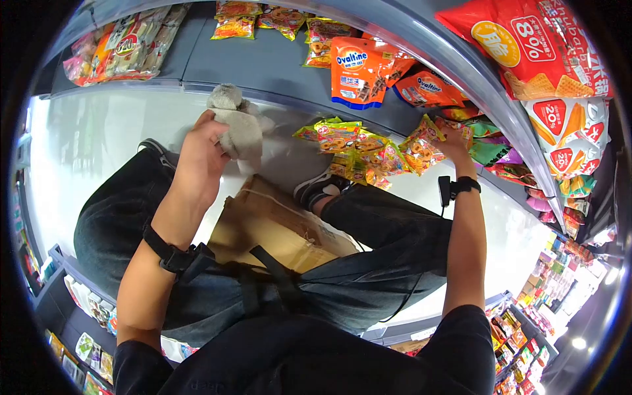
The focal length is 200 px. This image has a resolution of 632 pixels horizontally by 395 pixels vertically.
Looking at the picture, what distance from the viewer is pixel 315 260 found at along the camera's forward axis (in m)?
0.48

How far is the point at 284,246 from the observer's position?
45.6cm

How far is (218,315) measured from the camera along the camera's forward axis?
0.30m

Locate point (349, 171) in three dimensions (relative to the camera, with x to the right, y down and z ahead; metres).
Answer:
(0.088, -0.084, 0.645)

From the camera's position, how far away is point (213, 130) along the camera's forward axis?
0.731ft

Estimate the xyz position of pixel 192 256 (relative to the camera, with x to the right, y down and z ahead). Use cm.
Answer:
(-18.1, 8.2, 23.2)

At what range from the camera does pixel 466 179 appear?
0.35 m

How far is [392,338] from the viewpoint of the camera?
103.3 cm

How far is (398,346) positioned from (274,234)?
4.106ft

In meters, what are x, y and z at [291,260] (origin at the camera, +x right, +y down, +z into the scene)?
(-0.074, 0.153, 0.473)

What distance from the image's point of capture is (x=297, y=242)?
461 millimetres

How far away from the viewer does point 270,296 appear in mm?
373

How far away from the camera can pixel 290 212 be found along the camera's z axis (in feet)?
1.88
